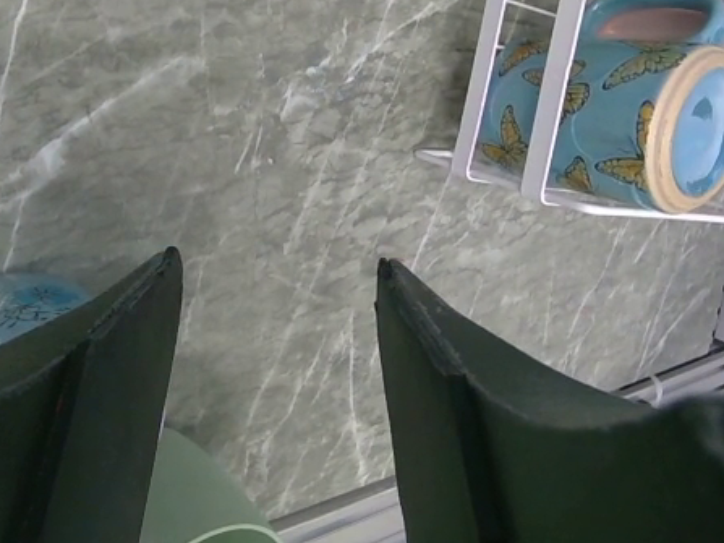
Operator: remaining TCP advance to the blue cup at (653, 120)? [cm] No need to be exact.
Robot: Roughly 13 cm.
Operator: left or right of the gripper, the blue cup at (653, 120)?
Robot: Right, judging by the image.
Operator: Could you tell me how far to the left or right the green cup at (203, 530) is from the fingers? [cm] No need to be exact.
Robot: Around 4 cm left.
